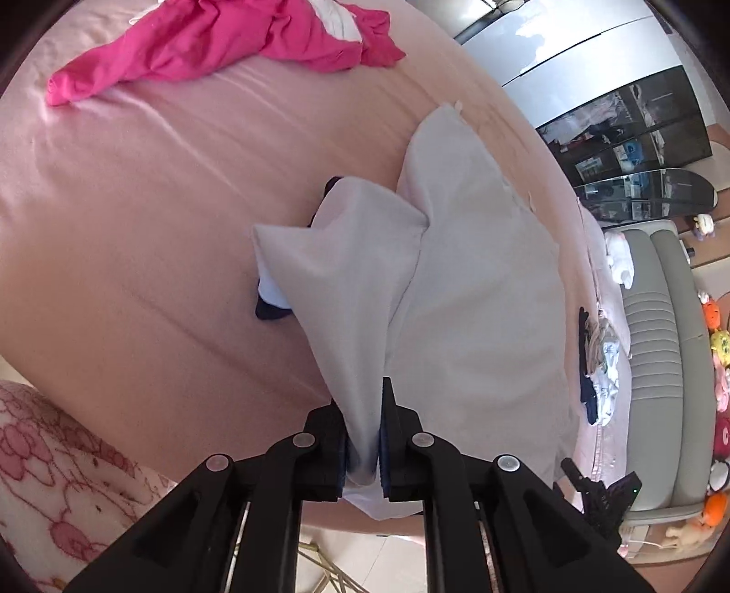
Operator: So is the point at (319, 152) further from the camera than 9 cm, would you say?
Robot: yes
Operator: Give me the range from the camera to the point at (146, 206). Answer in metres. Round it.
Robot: 0.10 m
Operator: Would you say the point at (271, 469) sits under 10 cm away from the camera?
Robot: yes
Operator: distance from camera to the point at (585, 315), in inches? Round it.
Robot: 21 in
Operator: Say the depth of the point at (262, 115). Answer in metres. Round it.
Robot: 0.14 m
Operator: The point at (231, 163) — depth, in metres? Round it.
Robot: 0.12 m
